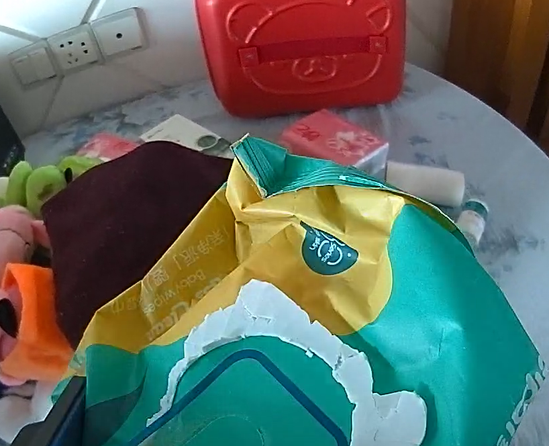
Operator: I wonder if the smaller pig plush @ x=1, y=238 is further away from the camera than the red case @ x=298, y=30. Write 1 for yes and 0 for no.
Robot: 0
Operator: What's the length of the vector from the smaller pig plush @ x=1, y=238 to the red case @ x=298, y=30? No need to be exact.
Robot: 419 mm
Operator: For the maroon cloth @ x=129, y=232 and the green frog plush @ x=28, y=185, which is farther from the camera?
Robot: The green frog plush
Operator: From where this photo was taken, how far away is the spot at pixel x=331, y=20? No need to be exact.
Robot: 477 mm
